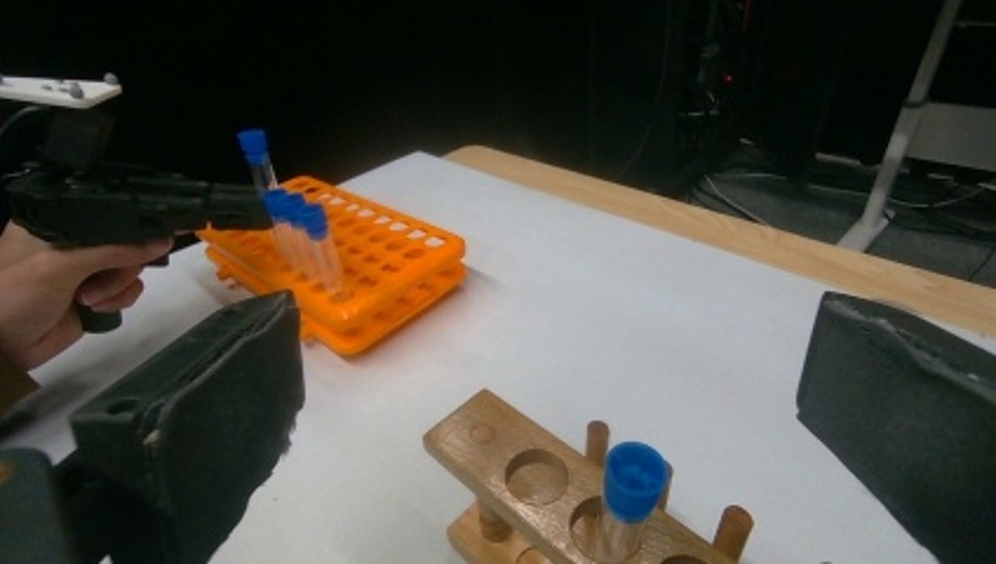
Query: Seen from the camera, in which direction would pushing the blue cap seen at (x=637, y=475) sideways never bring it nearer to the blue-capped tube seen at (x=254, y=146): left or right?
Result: Right
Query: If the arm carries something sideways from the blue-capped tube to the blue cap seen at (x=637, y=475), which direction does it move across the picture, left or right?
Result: Right
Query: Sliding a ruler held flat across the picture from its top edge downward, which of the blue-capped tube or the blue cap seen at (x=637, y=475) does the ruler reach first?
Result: The blue-capped tube
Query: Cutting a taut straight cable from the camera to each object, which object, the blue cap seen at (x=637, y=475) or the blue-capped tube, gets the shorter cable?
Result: The blue cap
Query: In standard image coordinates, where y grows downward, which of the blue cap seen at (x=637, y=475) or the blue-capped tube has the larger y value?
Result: The blue cap
